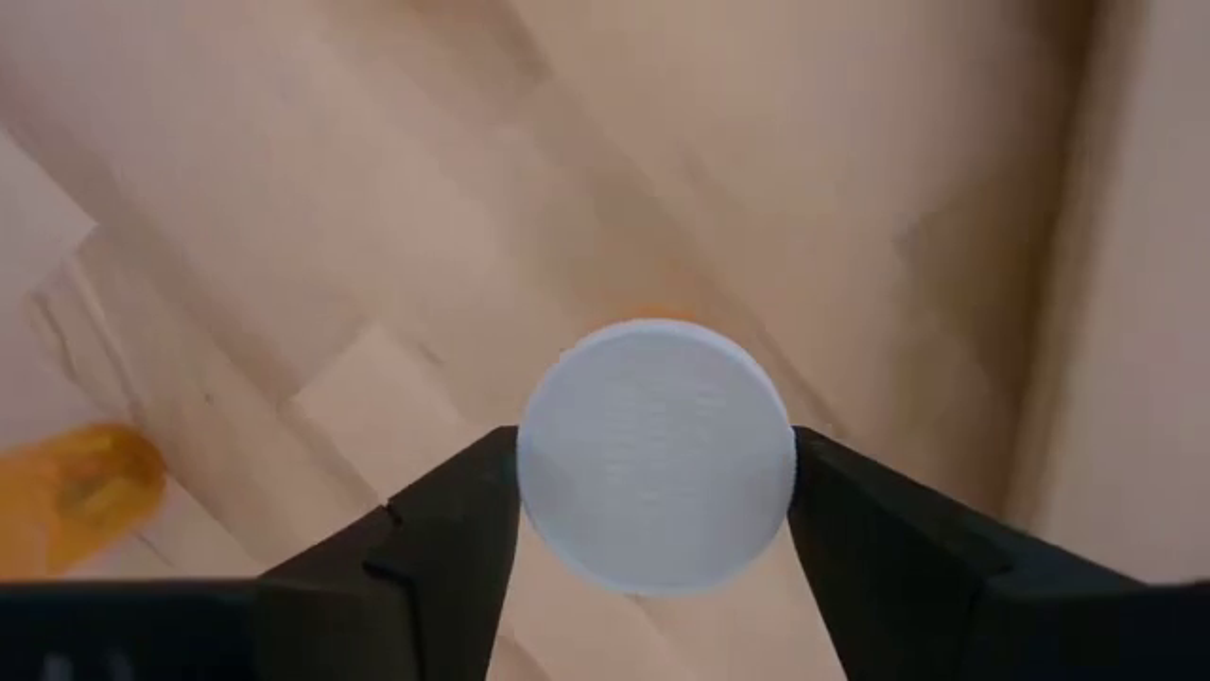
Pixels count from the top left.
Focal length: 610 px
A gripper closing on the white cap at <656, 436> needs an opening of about 0.043 meters.
